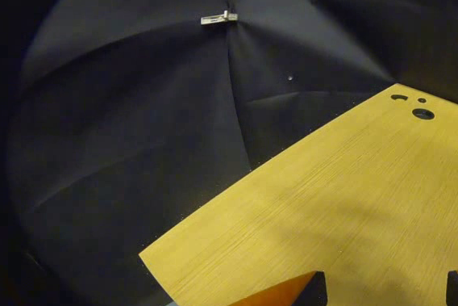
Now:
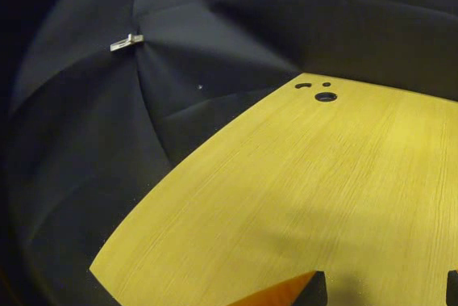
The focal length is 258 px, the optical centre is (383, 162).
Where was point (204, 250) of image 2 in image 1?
[296, 259]
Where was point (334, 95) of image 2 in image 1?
[431, 113]
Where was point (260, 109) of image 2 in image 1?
[357, 114]
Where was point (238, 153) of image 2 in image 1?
[337, 158]
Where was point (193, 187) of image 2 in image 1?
[285, 188]
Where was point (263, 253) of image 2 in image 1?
[363, 271]
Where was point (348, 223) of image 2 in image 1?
[449, 251]
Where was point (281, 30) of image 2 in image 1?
[387, 37]
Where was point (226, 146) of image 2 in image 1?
[324, 149]
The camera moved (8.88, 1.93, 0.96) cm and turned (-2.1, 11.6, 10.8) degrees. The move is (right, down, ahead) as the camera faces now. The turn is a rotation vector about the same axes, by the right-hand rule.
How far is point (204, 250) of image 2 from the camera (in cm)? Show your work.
Same point in image 1: (296, 259)
Lens distortion: too large to triangulate
Estimated depth ≈ 24.3 cm
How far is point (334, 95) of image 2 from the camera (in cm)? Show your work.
Same point in image 1: (431, 113)
Lens distortion: too large to triangulate
Estimated depth ≈ 63.3 cm
